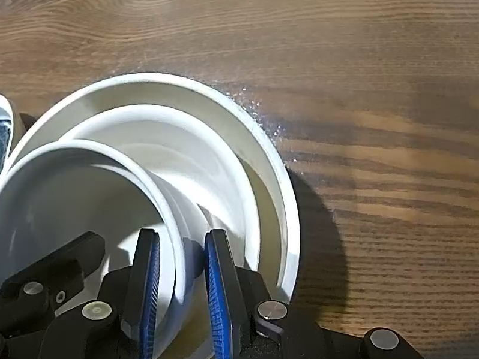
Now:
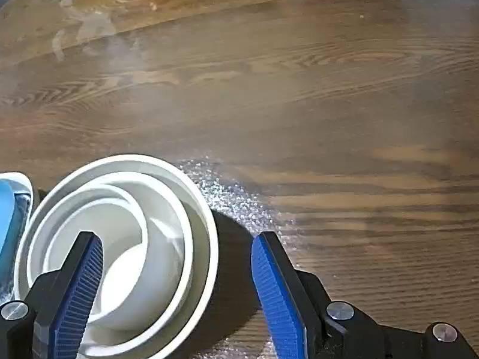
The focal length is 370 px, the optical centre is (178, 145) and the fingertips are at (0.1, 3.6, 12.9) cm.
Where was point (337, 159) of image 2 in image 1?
[430, 102]
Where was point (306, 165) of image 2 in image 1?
[390, 106]
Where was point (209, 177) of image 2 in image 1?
[260, 108]
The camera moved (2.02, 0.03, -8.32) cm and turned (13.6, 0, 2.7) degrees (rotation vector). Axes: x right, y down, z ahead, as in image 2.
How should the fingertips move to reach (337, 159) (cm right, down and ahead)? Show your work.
In image 1: (430, 102)
Lens distortion: too large to triangulate
Depth ≈ 24.9 cm
Right of the camera ≈ 11.4 cm
Down from the camera ≈ 1.0 cm
Offset = (right, down, depth) - fingertips = (11.4, 1.0, 24.9) - (0.1, 3.6, 12.9) = (11.3, -2.6, 12.0) cm
Is that point where the fingertips would close? no
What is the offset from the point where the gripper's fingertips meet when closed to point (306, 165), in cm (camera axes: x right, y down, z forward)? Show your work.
In image 1: (390, 106)
Lens distortion: too large to triangulate
Depth ≈ 25.6 cm
Right of the camera ≈ 9.2 cm
Down from the camera ≈ 1.5 cm
Offset = (right, down, depth) - fingertips = (9.2, 1.5, 25.6) - (0.1, 3.6, 12.9) = (9.1, -2.1, 12.7) cm
Is that point where the fingertips would close? no
